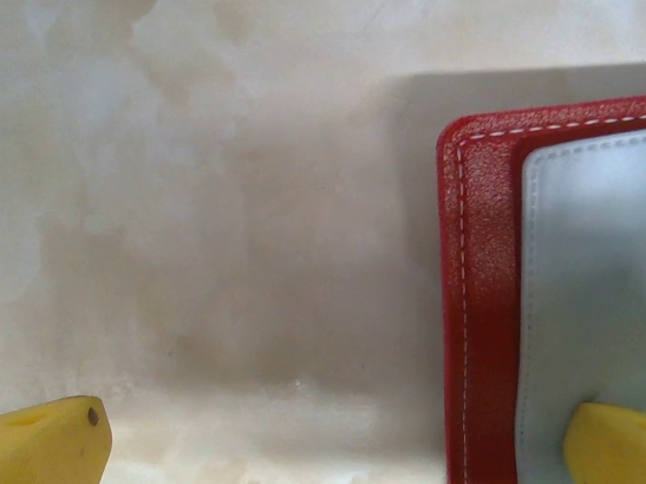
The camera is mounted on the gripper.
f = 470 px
What is the depth value of point (638,328)? Roughly is fine. Don't use digits. eighty-four millimetres
What is the depth value of point (315,86)? Roughly is fine. Don't use digits. eighty-eight millimetres
What is the depth value of point (162,281)? Roughly is fine. Don't use digits. one hundred millimetres
